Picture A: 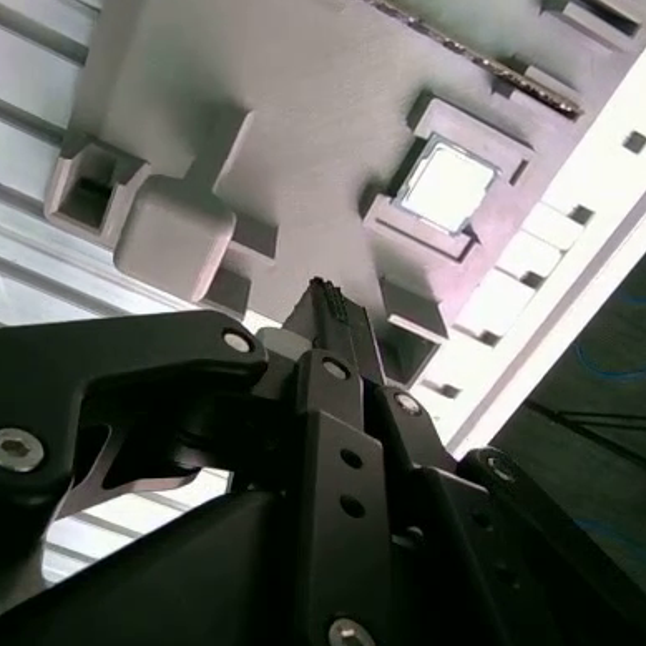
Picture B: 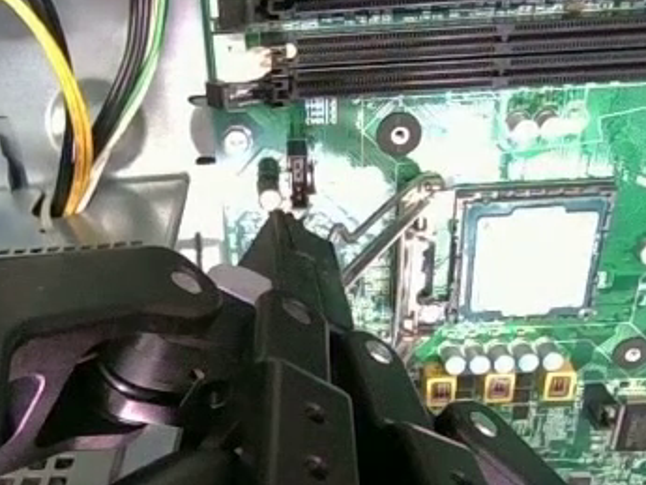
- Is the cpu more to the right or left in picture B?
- Right.
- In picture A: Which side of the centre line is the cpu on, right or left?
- Right.
